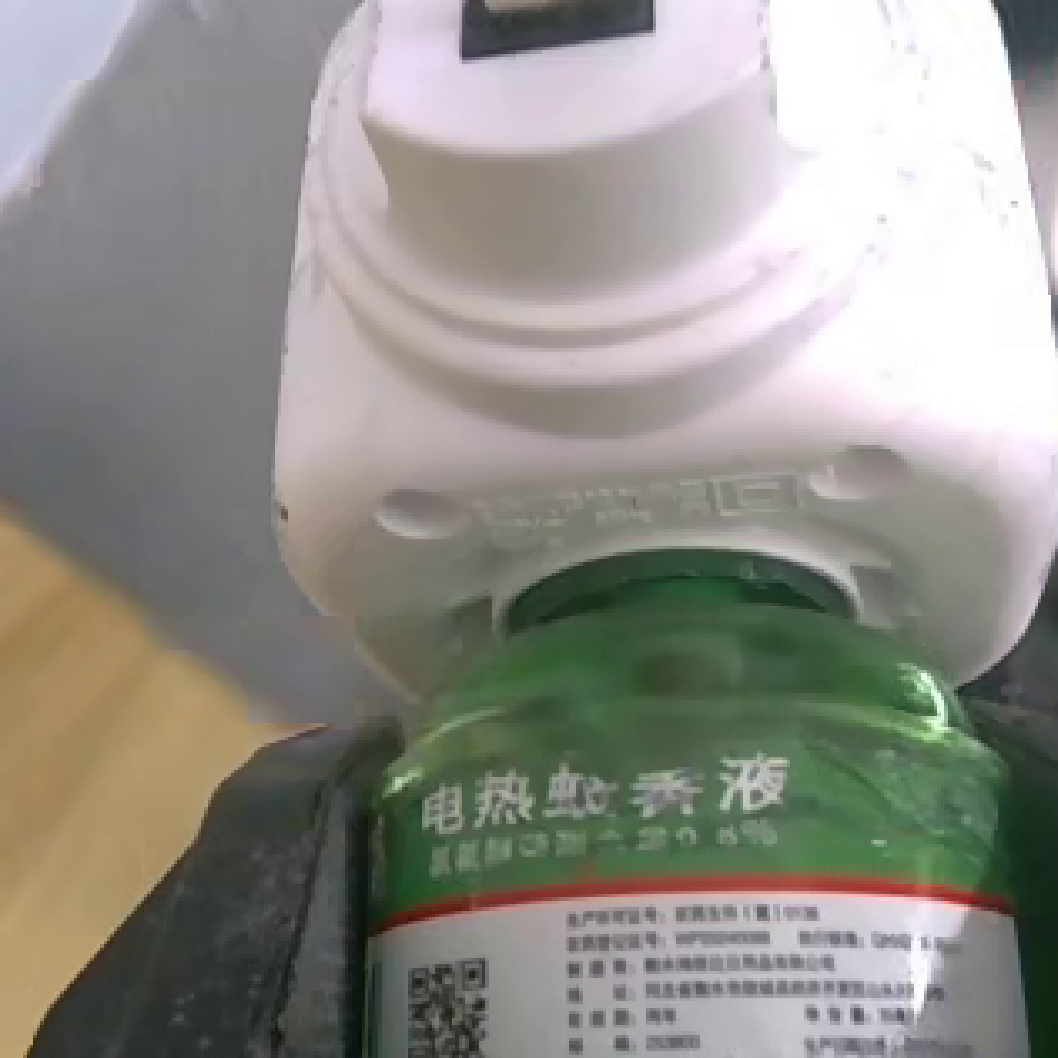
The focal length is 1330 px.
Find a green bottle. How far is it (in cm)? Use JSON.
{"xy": [691, 912], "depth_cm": 6.8}
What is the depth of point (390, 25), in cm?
6.9
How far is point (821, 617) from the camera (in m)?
0.080
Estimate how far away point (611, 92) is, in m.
0.064
